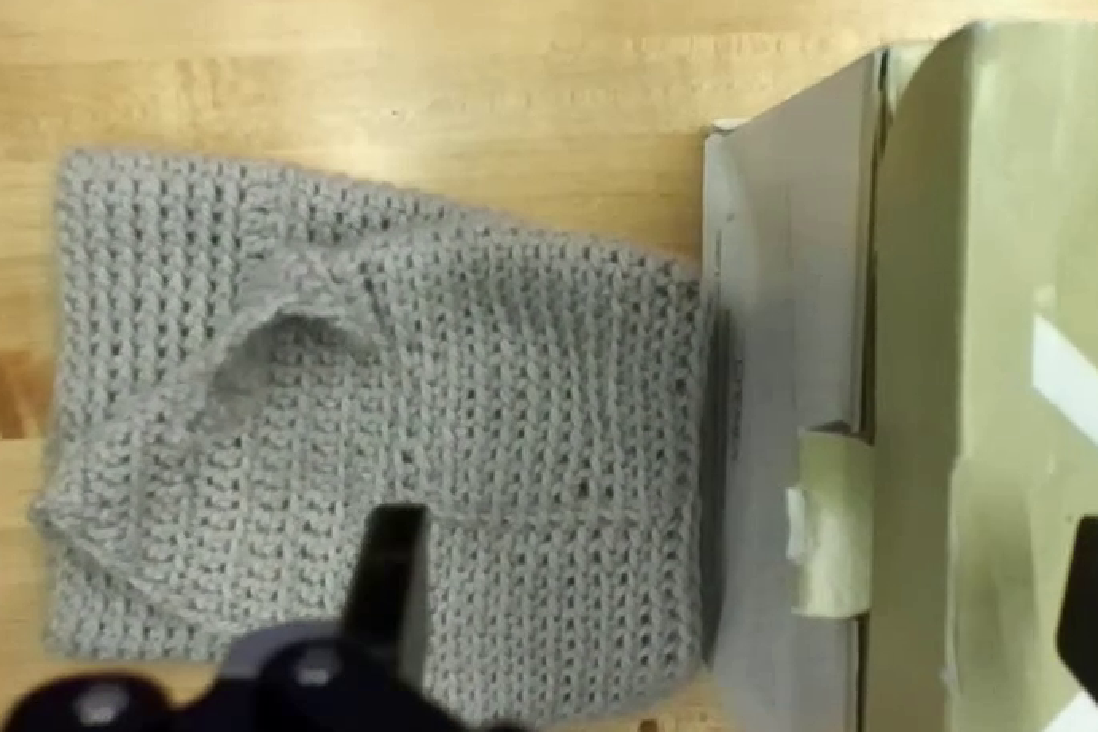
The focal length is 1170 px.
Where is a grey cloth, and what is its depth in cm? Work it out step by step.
Location: (411, 392)
Opposite edges: (53, 393), (698, 491)
Span in pixels = √((698 - 53)² + (491 - 393)²) = 652 px
Real span ≈ 18.1 cm
Distance from the camera = focal length · real span / span in pixels = 1170 · 18.1 / 652 = 32.5 cm
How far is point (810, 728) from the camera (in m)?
0.227
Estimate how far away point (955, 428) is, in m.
0.169
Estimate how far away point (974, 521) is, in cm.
17.2
